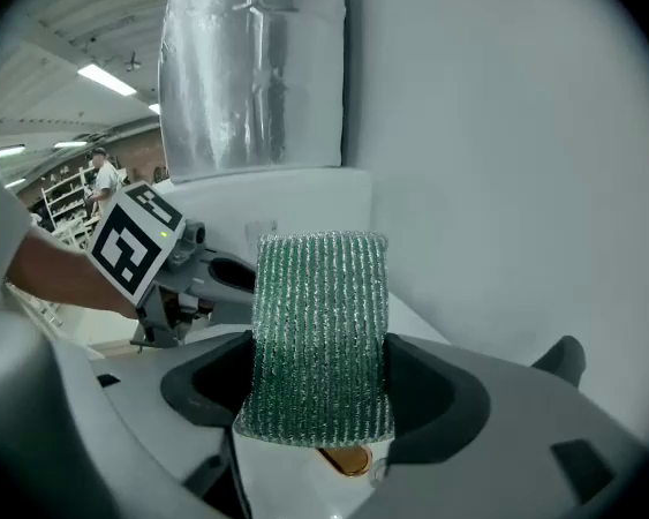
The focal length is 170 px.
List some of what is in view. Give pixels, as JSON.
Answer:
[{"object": "green mesh scrubber", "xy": [321, 323]}, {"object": "brownish knob", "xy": [342, 458]}]

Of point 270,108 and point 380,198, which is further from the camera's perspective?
point 380,198

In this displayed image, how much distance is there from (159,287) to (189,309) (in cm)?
3.8

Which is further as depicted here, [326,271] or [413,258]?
[413,258]

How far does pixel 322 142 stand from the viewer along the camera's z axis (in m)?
0.321

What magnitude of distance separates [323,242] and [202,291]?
0.109 meters

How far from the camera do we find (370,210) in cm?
40.1

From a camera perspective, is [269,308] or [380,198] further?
[380,198]

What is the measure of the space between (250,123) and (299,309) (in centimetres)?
33.0

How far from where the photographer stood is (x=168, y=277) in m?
0.107

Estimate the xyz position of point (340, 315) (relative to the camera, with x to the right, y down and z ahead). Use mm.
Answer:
(8, 28, 84)

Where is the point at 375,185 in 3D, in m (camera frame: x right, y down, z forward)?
(0.117, -0.168, 0.369)

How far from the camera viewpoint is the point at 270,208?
0.929ft

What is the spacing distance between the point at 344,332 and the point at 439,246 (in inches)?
11.37

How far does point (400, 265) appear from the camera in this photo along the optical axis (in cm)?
37.2

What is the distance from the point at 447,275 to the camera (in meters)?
0.281

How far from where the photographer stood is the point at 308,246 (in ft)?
0.321

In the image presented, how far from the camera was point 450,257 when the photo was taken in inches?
10.67
